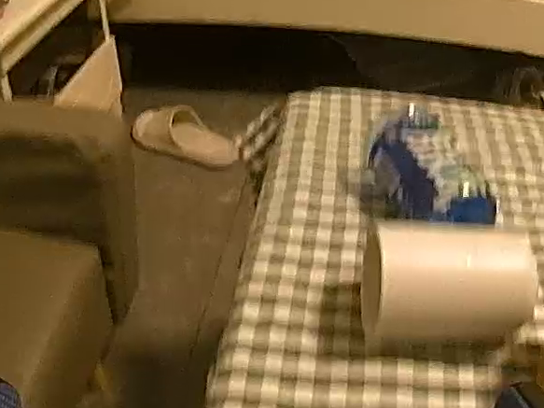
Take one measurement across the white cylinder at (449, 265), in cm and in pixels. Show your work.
Real size ~ 7.0 cm
Edge pixels: (449, 223), (449, 340)
Size in pixels = 340 - 223 = 117 px
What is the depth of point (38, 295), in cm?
64.8
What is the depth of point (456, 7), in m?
1.179
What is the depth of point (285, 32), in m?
1.651
